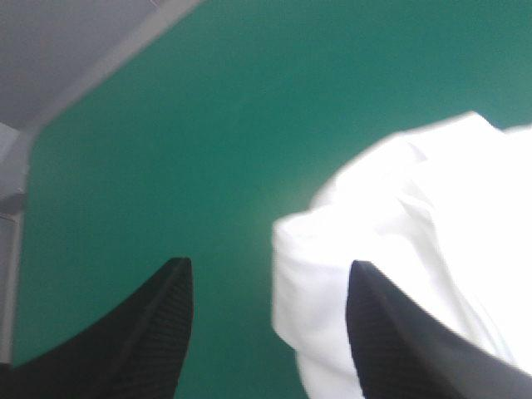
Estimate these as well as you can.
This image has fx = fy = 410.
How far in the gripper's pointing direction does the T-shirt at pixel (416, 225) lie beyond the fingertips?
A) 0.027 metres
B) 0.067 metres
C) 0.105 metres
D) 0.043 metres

C

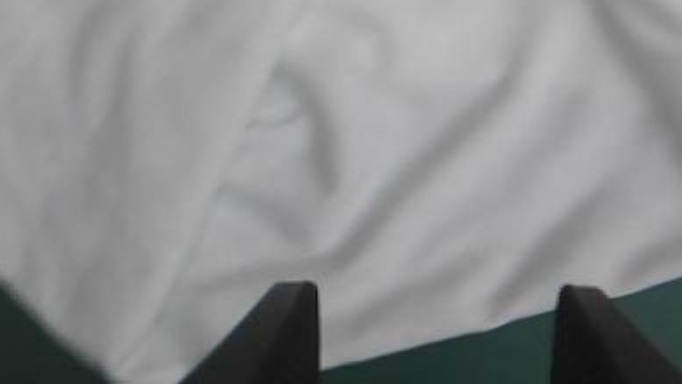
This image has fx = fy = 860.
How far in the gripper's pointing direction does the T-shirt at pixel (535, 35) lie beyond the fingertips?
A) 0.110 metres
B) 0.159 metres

B

